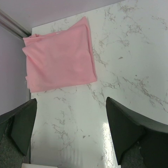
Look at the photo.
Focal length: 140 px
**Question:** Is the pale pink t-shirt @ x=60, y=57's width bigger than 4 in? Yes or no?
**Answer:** yes

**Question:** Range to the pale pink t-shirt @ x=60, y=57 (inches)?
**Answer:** 15.9 in

